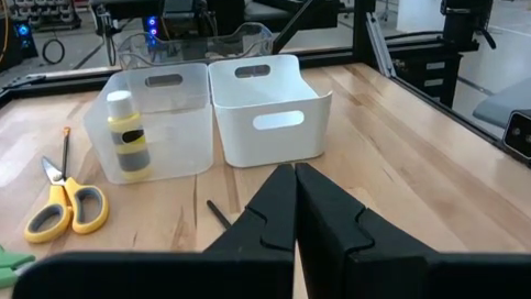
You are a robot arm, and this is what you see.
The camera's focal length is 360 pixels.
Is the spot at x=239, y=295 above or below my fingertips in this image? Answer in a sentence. In the image, the spot at x=239, y=295 is below the fingertips.
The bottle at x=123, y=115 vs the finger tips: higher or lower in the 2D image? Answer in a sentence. The bottle at x=123, y=115 is higher in the 2D image.
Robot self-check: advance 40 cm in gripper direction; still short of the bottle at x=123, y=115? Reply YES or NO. NO
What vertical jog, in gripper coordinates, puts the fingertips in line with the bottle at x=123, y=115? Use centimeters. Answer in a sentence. For the arm to point straight at the bottle at x=123, y=115, its up/down shift in the end effector's frame is 7.3 cm down.
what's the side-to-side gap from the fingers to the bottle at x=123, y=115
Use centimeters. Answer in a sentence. Taken left-right from the claw, the bottle at x=123, y=115 is located 15.7 cm to the left.
